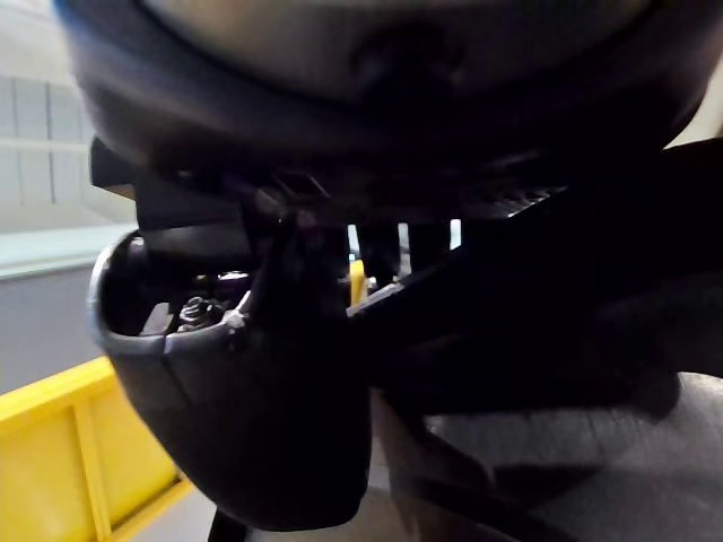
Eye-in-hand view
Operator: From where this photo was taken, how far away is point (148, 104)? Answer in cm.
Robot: 4.7 cm
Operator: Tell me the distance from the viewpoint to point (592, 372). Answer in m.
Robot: 0.084 m
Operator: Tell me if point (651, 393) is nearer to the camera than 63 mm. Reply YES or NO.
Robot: NO
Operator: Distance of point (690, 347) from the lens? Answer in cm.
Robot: 7.3 cm
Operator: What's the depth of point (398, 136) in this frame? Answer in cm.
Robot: 5.3 cm
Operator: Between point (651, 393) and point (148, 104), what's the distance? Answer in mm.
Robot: 114 mm
